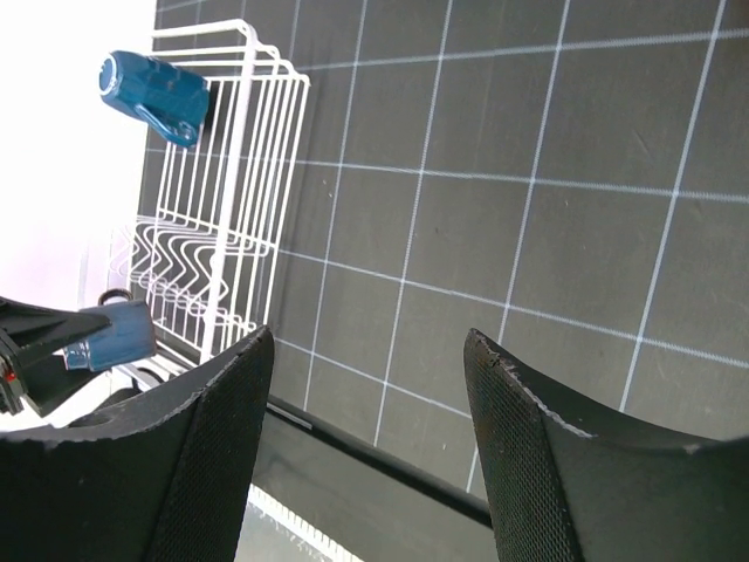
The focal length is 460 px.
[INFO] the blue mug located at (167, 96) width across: 8 cm.
